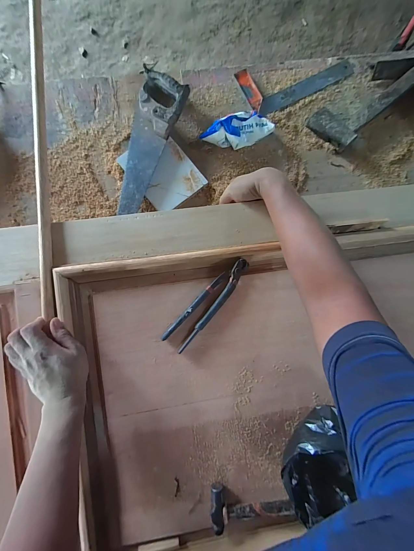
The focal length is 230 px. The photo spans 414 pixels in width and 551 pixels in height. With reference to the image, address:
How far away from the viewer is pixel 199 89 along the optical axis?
58.5cm

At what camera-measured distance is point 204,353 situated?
0.462 meters

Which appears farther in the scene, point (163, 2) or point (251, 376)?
point (163, 2)

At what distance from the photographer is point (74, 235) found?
17.41 inches

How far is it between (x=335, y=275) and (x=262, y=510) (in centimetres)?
46.1

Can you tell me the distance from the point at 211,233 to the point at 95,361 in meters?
0.341

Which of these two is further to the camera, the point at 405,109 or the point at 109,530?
the point at 405,109

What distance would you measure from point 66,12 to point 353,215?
219.9 centimetres

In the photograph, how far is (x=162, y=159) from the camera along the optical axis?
0.538m

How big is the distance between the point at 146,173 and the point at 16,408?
53.9 centimetres

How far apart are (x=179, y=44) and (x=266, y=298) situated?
6.308ft

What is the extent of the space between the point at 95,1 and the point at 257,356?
234.9cm

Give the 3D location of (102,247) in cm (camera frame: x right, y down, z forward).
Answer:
(-20.0, -5.4, 44.6)

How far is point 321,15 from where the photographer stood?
1647 millimetres

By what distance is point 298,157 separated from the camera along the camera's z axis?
0.592 m

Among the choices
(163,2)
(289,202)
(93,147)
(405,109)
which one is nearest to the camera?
(289,202)

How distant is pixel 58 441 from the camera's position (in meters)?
0.344

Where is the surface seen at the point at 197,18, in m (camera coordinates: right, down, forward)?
(-0.065, -1.690, 1.536)

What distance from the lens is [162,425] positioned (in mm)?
450

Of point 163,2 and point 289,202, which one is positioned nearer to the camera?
point 289,202

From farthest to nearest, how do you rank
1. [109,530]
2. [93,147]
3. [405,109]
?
[405,109]
[93,147]
[109,530]

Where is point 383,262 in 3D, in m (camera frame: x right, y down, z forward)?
(0.375, -0.028, 0.498)

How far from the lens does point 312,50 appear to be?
159.0cm
